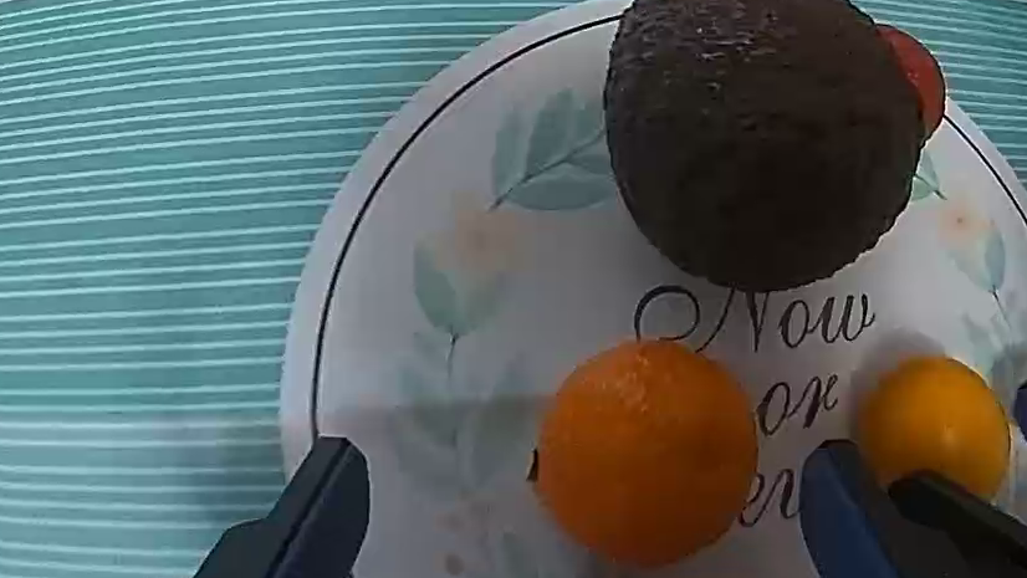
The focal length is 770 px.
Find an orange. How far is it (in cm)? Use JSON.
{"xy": [647, 465], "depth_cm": 11.9}
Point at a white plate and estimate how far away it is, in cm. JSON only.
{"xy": [381, 285], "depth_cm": 15.3}
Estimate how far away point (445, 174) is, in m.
0.163
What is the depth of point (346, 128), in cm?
16.3
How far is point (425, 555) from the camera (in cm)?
13.8
